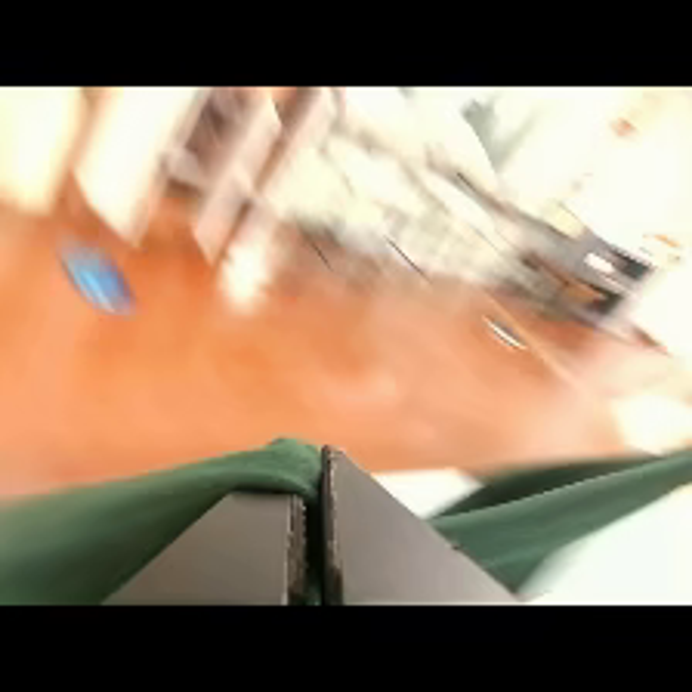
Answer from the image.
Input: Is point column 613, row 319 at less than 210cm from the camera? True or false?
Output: false
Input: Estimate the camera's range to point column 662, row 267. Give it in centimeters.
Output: ~356.5cm
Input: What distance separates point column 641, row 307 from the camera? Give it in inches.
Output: ~143.5in
